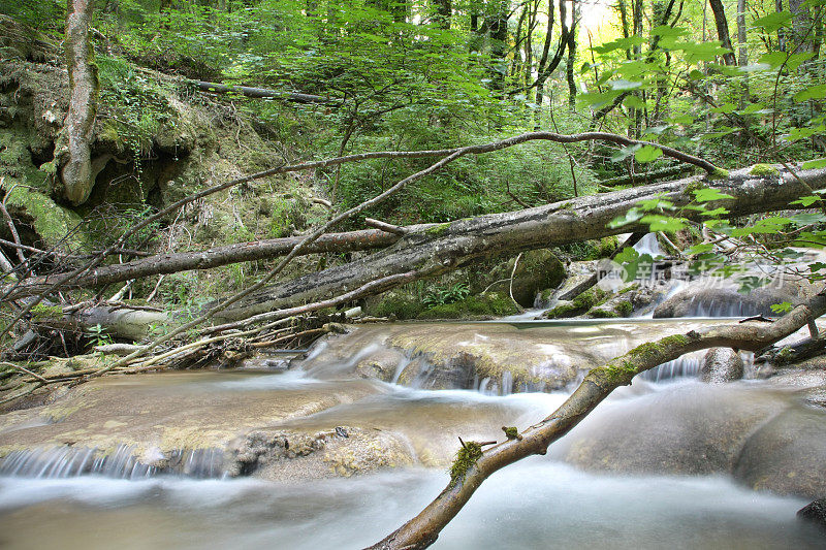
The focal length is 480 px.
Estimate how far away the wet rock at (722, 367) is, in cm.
396.5
